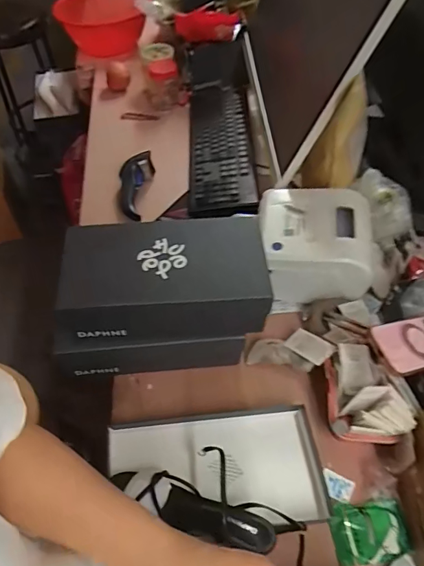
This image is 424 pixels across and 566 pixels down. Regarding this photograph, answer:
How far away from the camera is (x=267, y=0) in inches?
45.98

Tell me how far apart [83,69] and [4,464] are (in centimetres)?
130.7

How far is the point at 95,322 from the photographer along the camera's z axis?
58.0 centimetres

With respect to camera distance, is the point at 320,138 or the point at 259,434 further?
the point at 320,138

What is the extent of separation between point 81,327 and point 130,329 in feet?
0.235

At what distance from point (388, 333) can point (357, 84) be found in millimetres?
371

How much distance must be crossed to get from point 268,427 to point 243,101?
0.861 m

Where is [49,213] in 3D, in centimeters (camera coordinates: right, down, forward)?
(-63.3, -25.5, 159.1)

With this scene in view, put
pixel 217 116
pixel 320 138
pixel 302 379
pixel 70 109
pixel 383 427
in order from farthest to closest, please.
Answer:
pixel 70 109 > pixel 217 116 > pixel 320 138 > pixel 302 379 > pixel 383 427

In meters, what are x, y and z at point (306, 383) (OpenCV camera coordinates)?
(0.150, 0.170, 0.686)

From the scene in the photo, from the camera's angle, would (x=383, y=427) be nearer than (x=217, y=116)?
Yes

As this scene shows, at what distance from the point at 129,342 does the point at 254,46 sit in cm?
94.3

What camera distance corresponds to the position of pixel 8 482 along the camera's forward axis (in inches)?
11.99

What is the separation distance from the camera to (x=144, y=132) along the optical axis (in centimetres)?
112.3

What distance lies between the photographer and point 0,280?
1614mm

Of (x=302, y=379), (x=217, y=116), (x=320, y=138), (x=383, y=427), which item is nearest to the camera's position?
(x=383, y=427)

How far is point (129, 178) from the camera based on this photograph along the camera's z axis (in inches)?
37.23

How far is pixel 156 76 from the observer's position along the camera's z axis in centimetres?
109.1

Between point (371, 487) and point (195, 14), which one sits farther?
point (195, 14)

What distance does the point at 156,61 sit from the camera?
1127 millimetres

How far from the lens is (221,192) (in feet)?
3.151

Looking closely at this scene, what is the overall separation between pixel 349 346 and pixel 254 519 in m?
0.292

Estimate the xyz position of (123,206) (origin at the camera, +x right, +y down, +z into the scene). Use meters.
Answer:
(-0.204, -0.162, 0.943)
